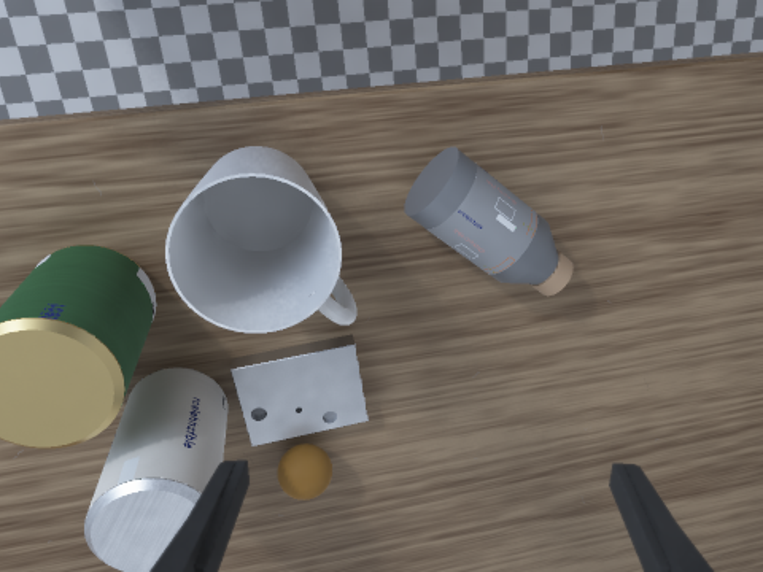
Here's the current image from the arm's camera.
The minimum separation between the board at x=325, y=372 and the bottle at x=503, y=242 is 9.6 cm.
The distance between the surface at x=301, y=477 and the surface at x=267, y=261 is 15.8 cm.
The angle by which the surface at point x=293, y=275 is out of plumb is 4°.
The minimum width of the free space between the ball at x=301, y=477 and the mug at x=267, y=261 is 12.9 cm.
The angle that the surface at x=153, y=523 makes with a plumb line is 90°.
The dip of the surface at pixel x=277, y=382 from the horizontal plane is 0°.
